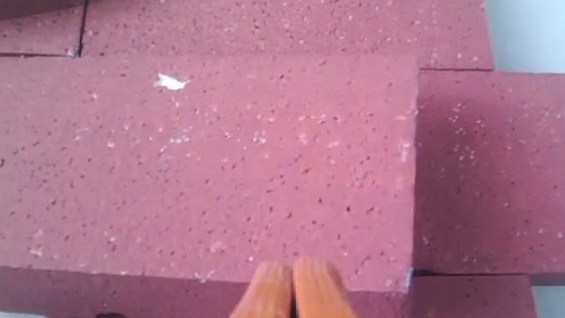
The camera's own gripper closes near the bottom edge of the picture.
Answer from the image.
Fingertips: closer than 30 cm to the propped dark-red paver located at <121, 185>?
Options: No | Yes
Yes
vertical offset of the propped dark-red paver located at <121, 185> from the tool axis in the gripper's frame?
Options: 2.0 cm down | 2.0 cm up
2.0 cm down
